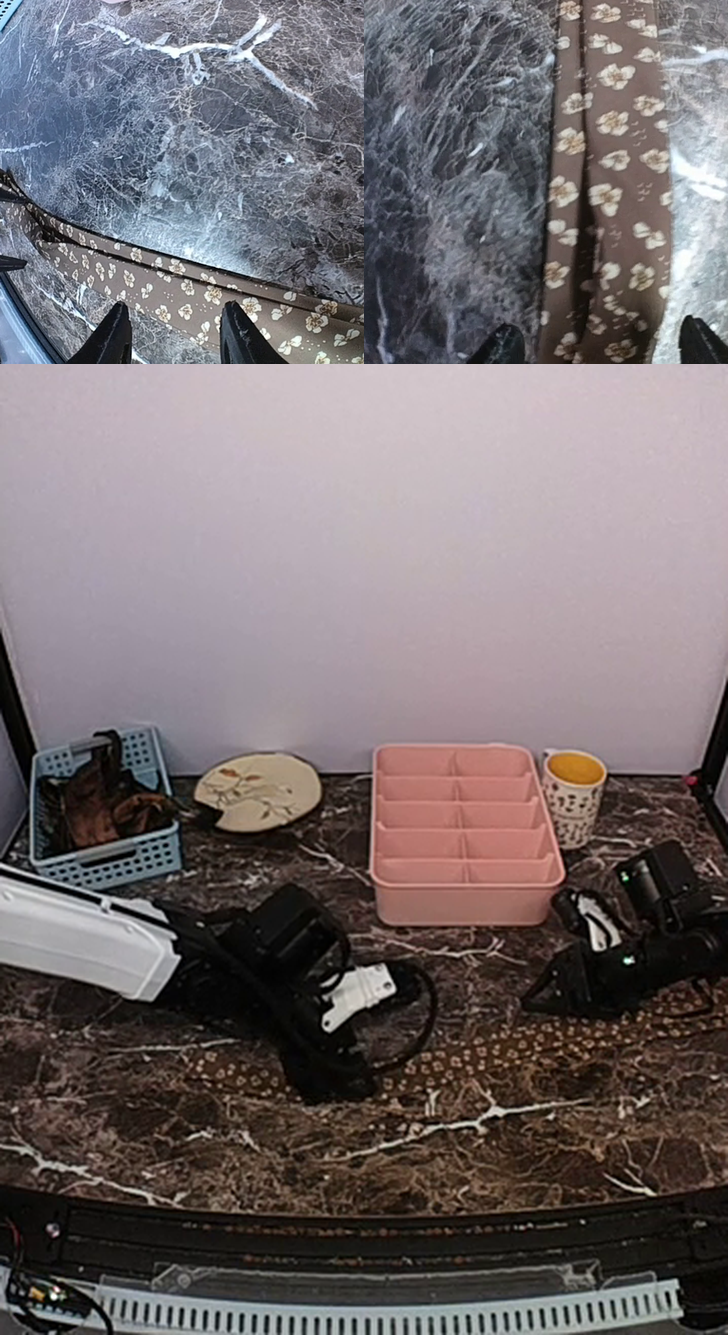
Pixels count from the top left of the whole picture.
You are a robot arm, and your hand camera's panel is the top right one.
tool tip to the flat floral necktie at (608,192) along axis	48 mm
